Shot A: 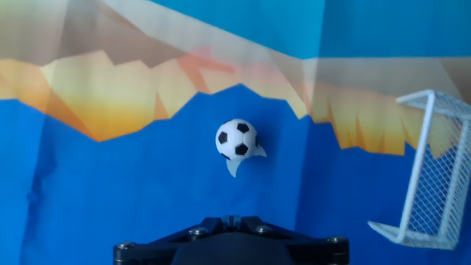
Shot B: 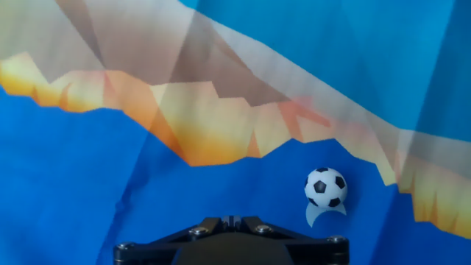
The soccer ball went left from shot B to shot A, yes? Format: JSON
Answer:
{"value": "yes"}
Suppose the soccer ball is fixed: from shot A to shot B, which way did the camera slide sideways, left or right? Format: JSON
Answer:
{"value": "left"}
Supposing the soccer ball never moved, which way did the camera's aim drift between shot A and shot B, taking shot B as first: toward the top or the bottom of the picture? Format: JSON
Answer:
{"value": "the bottom"}
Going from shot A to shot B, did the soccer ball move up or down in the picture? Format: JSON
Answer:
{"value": "down"}
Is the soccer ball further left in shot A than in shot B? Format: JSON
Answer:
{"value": "yes"}
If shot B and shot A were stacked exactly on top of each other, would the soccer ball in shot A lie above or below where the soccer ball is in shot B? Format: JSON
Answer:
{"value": "above"}
